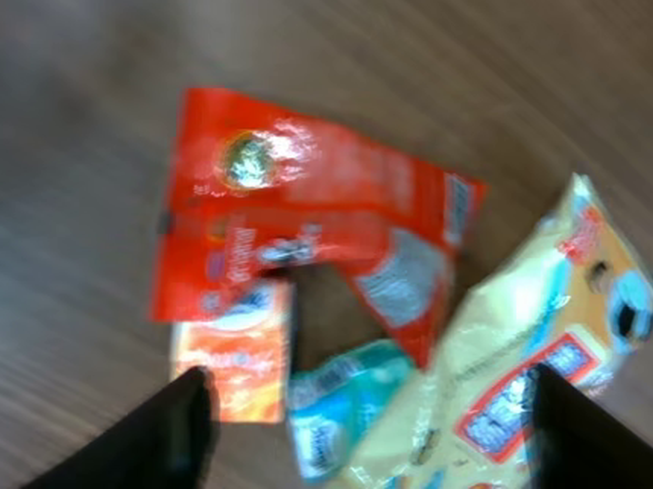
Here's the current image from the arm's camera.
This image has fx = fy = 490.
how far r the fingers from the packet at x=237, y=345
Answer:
15.8 centimeters from the fingertips.
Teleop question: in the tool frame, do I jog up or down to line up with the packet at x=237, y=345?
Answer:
Move the gripper down.
